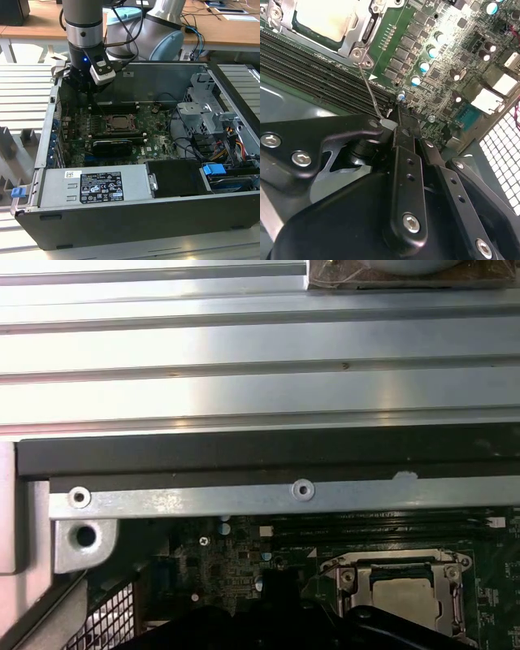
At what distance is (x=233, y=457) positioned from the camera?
0.07 meters

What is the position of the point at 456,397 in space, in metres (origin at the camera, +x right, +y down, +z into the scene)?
(0.154, -0.047, 0.248)

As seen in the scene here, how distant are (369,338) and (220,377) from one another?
12.0cm

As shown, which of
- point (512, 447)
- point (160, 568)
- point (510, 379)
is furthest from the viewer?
point (510, 379)

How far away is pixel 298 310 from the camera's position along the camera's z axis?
0.828 feet

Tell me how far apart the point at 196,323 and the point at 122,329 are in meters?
0.06

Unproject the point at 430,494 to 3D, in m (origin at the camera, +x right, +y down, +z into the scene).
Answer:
(0.039, 0.008, 0.072)

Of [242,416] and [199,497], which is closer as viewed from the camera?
[199,497]

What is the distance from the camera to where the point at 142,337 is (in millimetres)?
251

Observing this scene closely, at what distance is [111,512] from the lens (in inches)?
2.84

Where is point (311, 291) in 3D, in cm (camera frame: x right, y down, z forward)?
(4.2, -13.2, 25.3)

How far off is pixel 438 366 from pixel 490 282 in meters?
0.07

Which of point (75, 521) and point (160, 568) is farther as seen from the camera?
point (160, 568)

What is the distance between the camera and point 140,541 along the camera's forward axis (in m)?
0.13

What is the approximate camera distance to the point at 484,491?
7.2 centimetres

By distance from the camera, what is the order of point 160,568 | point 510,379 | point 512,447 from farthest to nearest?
1. point 510,379
2. point 160,568
3. point 512,447

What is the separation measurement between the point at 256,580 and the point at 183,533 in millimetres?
59

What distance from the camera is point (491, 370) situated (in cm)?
25.0

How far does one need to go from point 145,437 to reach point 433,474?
6.5cm

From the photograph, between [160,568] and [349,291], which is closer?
[160,568]

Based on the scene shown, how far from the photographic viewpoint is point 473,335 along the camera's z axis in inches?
9.86

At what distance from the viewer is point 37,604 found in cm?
7.5
